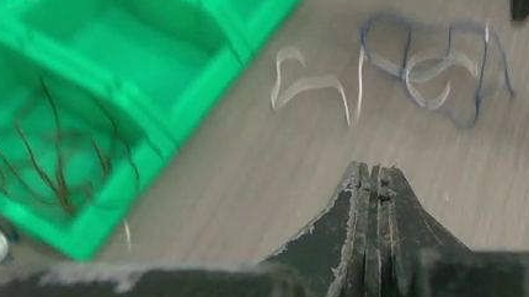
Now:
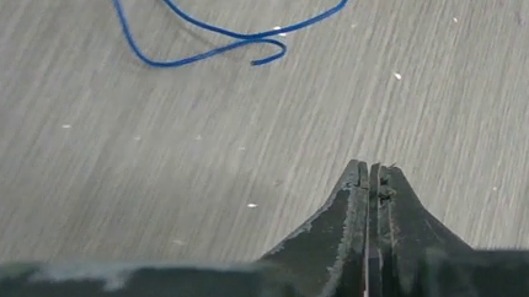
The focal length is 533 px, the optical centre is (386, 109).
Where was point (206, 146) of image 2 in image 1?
hidden
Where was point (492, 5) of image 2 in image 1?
[500, 162]
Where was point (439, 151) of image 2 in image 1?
[468, 236]
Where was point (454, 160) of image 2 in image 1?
[477, 241]
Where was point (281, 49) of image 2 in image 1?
hidden
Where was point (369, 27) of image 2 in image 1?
[431, 174]
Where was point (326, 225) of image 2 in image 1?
on the gripper
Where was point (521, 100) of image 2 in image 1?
[517, 212]
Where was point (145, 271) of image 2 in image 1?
on the gripper
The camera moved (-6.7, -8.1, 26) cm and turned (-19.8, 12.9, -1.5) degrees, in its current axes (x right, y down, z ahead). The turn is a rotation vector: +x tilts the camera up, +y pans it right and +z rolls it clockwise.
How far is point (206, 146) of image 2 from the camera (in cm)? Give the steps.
In image 1: hidden, so can't triangulate
Depth by eye ≈ 22.6 cm
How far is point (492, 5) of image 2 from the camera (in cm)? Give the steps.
In image 1: (500, 162)
Lens distortion: small
Corrected for the turn = (500, 162) rotated by (19.8, -12.9, 1.5) degrees = (379, -24)
Parallax in x = 379 − 492 = -113 px
Pixels from centre = 379 − 386 = -7 px
Depth = (focal length × move right − pixels from centre × move ahead) ÷ parallax = (533 × (-6.7) − (-7) × 26) ÷ (-113) = (-3571.1 − (-182)) ÷ (-113) = -3389.1 ÷ (-113) = 30.0 cm
